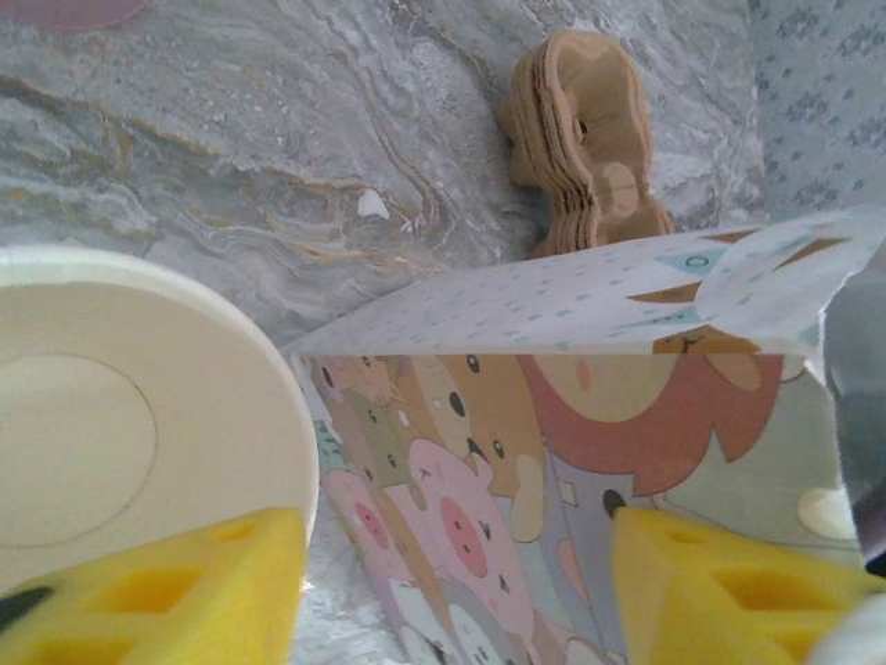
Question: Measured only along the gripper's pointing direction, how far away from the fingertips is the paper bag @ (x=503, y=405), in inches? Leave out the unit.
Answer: 1.5

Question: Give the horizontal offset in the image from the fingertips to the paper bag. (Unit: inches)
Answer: 0.4 to the right

